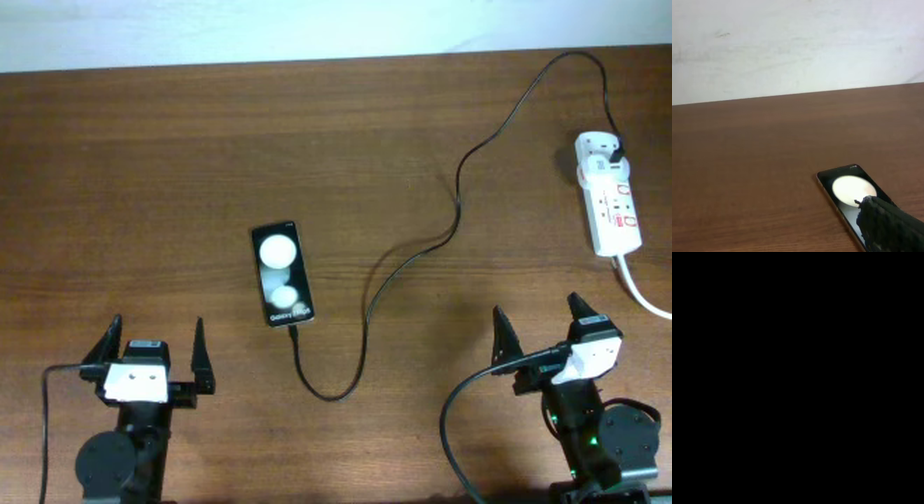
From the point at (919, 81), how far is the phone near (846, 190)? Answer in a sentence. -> It's about 51.3 cm.
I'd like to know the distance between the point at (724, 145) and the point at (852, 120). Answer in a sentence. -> I'd say 27.6 cm.
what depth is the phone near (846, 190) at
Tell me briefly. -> Approximately 32.8 cm.
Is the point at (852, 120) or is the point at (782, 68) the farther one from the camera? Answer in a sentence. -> The point at (782, 68) sits farther back.
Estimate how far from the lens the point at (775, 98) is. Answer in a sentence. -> It's 61.1 cm away.
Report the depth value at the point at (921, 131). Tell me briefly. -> 48.0 cm or so.
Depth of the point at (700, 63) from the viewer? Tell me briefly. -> Somewhere near 54.3 cm.
